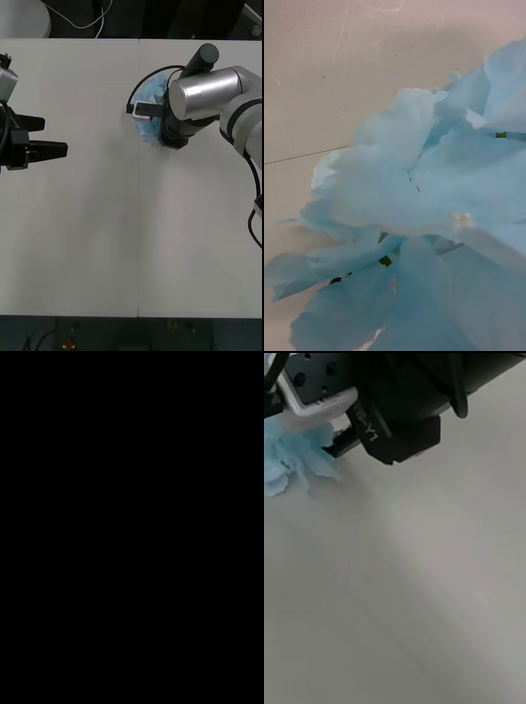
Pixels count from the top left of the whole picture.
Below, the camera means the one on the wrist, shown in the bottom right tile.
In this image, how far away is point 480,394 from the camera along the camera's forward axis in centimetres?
54.0

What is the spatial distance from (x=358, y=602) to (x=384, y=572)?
0.107ft

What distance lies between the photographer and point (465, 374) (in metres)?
0.29

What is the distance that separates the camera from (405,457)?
1.144 feet

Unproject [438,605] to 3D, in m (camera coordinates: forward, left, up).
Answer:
(0.408, -0.033, -0.057)

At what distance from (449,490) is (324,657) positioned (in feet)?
0.60

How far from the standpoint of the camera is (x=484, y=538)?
0.46 metres

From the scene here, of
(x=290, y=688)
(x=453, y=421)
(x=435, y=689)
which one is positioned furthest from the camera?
(x=453, y=421)

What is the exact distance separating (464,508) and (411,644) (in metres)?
0.13

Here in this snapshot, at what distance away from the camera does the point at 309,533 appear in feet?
1.26

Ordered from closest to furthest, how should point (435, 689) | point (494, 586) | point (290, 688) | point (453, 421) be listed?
point (290, 688) → point (435, 689) → point (494, 586) → point (453, 421)

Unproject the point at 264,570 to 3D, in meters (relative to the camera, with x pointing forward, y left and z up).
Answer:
(0.358, 0.086, -0.027)

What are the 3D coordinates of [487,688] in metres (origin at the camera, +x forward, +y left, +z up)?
(0.397, -0.067, -0.114)

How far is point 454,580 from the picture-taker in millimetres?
424

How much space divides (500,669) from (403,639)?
82 millimetres

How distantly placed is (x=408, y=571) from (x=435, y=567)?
26 millimetres

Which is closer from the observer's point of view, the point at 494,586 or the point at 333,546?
the point at 333,546

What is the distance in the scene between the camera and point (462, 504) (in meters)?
0.46

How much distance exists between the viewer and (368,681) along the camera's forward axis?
35.9cm

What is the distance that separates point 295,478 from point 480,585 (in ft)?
0.55

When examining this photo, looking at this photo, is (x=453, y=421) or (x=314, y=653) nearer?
(x=314, y=653)

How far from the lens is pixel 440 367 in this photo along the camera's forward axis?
0.29 meters

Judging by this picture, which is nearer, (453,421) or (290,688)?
(290,688)
